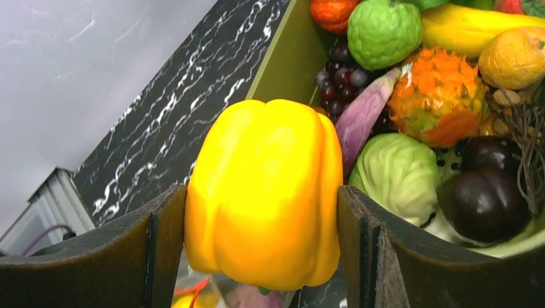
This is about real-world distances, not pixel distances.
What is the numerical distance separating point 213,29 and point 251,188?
0.611 m

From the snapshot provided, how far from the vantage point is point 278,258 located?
0.397 ft

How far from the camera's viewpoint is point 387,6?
30.3cm

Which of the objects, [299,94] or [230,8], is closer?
[299,94]

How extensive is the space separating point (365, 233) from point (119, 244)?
0.072 metres

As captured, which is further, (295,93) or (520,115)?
(295,93)

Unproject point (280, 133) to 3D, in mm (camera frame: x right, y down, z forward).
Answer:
(3, -9, 134)

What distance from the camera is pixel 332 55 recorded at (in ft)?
1.337

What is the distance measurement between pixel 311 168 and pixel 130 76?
2.162ft

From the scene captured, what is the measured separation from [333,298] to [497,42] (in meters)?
0.323

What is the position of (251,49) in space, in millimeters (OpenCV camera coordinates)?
(-39, -191, 598)

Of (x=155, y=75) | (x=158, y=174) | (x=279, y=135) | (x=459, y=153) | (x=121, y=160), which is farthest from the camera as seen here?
(x=155, y=75)

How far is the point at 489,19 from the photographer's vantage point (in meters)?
0.322

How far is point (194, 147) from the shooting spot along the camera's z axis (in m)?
0.567

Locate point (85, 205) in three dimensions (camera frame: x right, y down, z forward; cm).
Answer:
(-35.7, 9.9, 63.0)

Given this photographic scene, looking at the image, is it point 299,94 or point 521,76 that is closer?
point 521,76

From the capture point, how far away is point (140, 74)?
0.689m

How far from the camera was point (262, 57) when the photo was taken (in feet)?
1.902

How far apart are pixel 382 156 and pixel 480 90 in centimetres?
11.4

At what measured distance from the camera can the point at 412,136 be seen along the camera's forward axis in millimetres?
328

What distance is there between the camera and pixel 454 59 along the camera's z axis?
0.313m

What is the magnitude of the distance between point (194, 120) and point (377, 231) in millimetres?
535

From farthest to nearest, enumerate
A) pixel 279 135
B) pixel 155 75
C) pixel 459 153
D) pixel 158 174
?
pixel 155 75 > pixel 158 174 > pixel 459 153 > pixel 279 135
